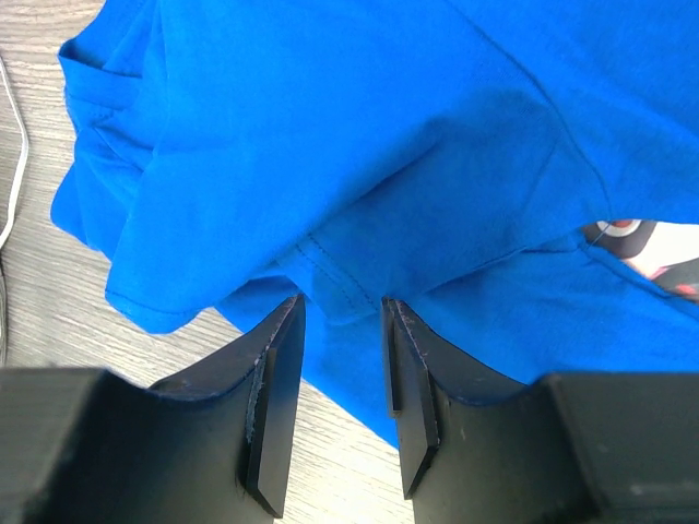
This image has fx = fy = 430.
Query: Out of the point at (676, 25) and the point at (372, 263), which is closer in?
Result: The point at (676, 25)
Query: how far between the point at (480, 312) and the point at (125, 163)
Result: Approx. 160 millimetres
Query: Looking at this photo, what's the depth of the point at (125, 163)?
Result: Approx. 186 millimetres
Query: Find the real distance, not the image one, between the point at (372, 263) and the point at (216, 468).
Result: Approx. 98 millimetres
Query: In three-dimensional space, how far apart are the point at (676, 25) and the point at (118, 356)?
Result: Approx. 286 millimetres
Query: What depth would a depth sensor at the camera report for the point at (480, 312)?
Result: Approx. 144 millimetres
